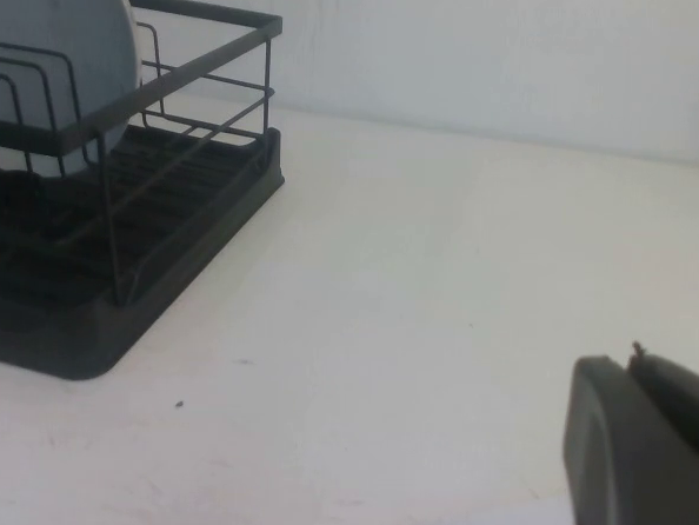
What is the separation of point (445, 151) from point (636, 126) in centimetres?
20.0

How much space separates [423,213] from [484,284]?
11.2 centimetres

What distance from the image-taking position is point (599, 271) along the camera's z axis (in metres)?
0.52

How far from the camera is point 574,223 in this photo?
58.9cm

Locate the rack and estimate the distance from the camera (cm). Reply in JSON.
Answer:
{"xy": [112, 276], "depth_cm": 35.6}

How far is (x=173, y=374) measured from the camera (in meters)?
0.37

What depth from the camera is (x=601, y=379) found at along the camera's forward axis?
0.341 ft

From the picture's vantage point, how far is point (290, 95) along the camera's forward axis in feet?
2.53

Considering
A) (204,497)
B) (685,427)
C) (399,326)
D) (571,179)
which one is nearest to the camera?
(685,427)

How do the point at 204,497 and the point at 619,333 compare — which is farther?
the point at 619,333

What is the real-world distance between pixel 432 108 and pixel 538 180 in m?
0.15

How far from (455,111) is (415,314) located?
0.37m

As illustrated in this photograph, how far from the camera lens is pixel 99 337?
35.9 cm

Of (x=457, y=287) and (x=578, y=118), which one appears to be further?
(x=578, y=118)

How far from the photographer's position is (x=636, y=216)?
24.20 inches

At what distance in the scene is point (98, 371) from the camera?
14.22 inches

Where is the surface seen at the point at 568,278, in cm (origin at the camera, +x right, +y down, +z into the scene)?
(15.5, 1.1, 50.5)

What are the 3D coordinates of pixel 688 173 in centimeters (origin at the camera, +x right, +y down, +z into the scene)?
(34.2, -9.0, 72.5)
